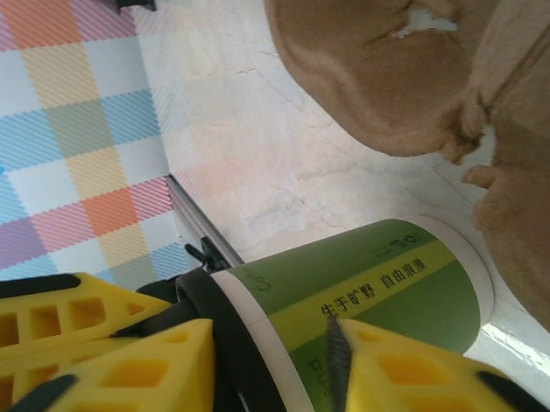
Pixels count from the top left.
Input: Report the point-to-point distance between point (12,330) and point (160,364). Use mm. A rough figure will do. Spell it out.
Output: seventy-three millimetres
Input: Camera-to-point (262,290) range (mm)? A rough figure will do. Spell it out.
Output: one hundred four millimetres
Input: For this image, is the camera closer to point (160,364) or not, when compared with point (413,332)?
Output: yes
Input: I want to know how far point (12,330) is from the camera. Use mm. A rough figure will do. Spell it out.
Output: one hundred seven millimetres
Input: For point (264,219) and point (46,217), whose distance to the camera is larger?
Output: point (46,217)
Input: In this picture, how far from the camera is point (387,94) (mm)? A rough figure will do. Spell it out.
Output: one hundred eleven millimetres
Input: In the actual world, point (387,94) is how far from point (262,290) (mm)? A rough figure will do. Spell it out.
Output: seventy-four millimetres
Input: distance point (264,219) and point (46,217)
Use mm. A rough figure will do. Spell it out.
Output: four hundred ninety-three millimetres
